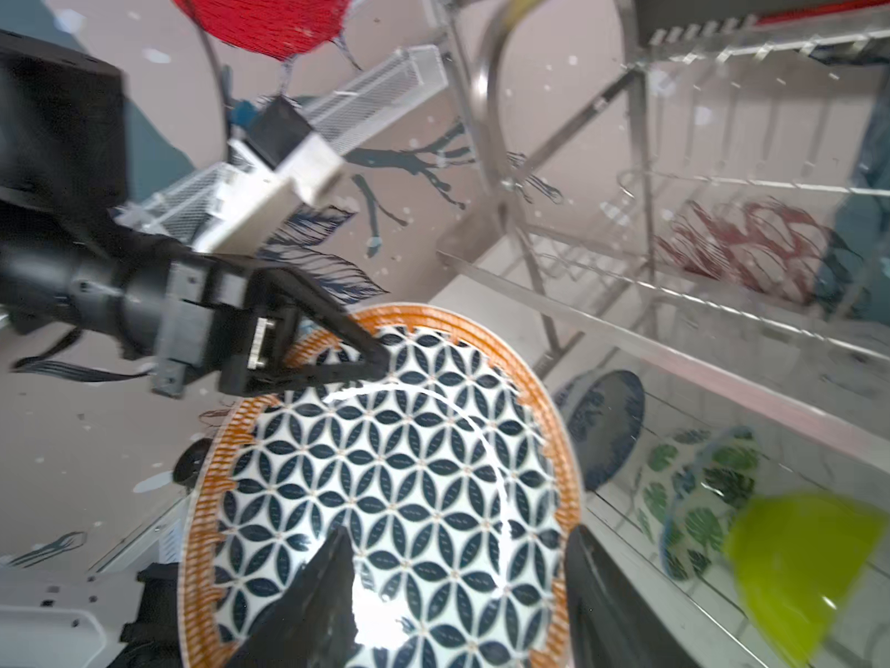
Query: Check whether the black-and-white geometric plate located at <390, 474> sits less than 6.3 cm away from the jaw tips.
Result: Nope
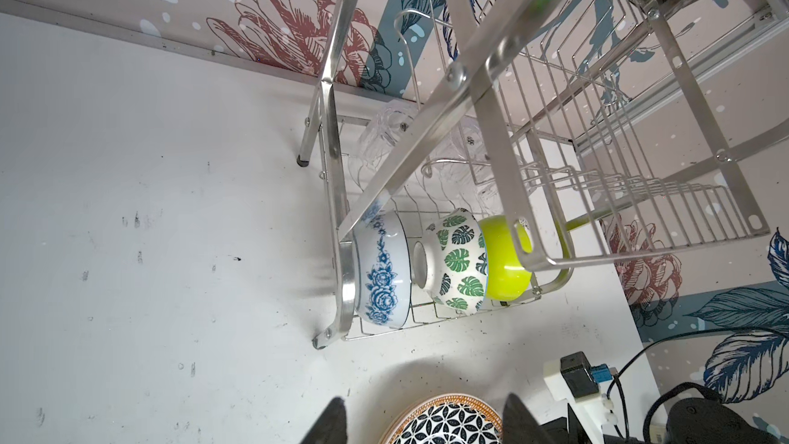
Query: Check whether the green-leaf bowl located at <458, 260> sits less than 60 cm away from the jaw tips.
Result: Yep
